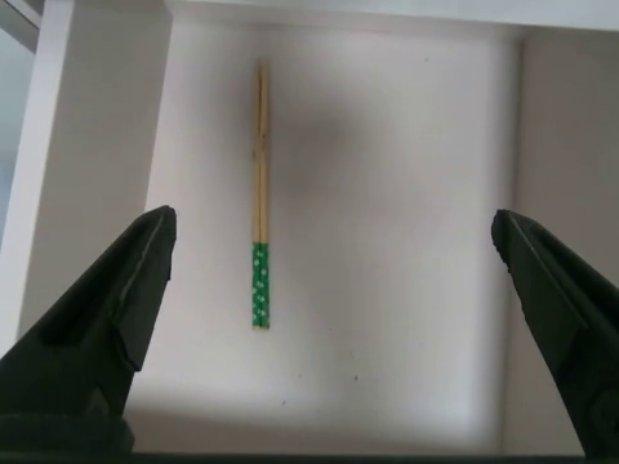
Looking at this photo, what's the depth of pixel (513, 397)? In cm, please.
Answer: 32.4 cm
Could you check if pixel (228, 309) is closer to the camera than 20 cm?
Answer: nope
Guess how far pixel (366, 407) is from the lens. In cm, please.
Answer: 35.0 cm
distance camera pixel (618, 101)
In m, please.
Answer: 0.232 m
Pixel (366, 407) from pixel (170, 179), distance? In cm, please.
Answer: 26.1 cm
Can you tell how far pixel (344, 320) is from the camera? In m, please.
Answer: 0.367 m
